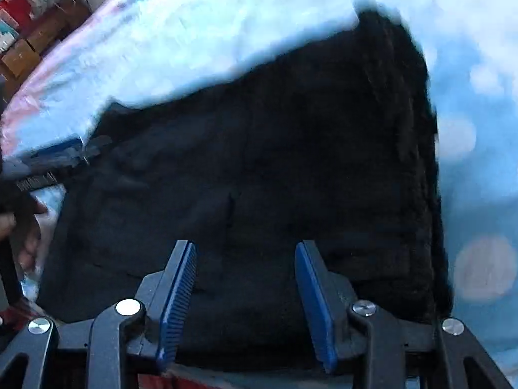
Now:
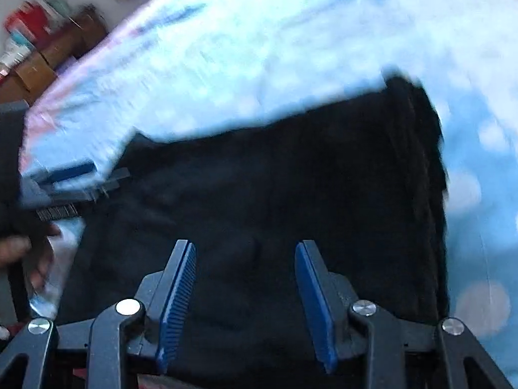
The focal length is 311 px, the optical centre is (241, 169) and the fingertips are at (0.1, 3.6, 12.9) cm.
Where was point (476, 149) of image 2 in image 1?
[468, 93]
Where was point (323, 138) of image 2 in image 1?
[295, 85]
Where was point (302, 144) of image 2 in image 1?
[274, 93]
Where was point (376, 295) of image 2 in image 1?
[362, 251]
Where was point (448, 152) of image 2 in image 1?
[436, 94]
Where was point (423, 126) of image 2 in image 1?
[408, 69]
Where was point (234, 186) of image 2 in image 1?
[207, 143]
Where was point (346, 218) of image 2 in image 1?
[325, 167]
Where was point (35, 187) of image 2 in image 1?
[18, 163]
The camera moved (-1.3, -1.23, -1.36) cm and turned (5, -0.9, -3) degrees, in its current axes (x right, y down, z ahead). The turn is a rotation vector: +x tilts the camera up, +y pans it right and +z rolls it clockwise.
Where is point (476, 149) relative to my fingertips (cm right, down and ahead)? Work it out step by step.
Match in image 1: (468, 93)
Lens distortion: too large to triangulate
Estimated depth ≈ 15.6 cm
Right of the camera ≈ 14.9 cm
Down from the camera ≈ -1.3 cm
Offset = (right, down, depth) - fingertips = (14.9, -1.3, 15.6) - (0.1, 3.6, 12.9) = (14.8, -4.9, 2.7) cm
Between the fingers? no
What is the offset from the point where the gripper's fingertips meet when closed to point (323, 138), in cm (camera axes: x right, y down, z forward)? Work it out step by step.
Match in image 1: (295, 85)
Lens distortion: too large to triangulate
Estimated depth ≈ 17.7 cm
Right of the camera = (x - centre x) · depth / focal length = (323 - 241) · 17.7 / 311 = 4.7 cm
Down from the camera = (y - centre y) · depth / focal length = (138 - 169) · 17.7 / 311 = -1.8 cm
Offset = (right, down, depth) - fingertips = (4.7, -1.8, 17.7) - (0.1, 3.6, 12.9) = (4.6, -5.4, 4.8) cm
Between the fingers? no
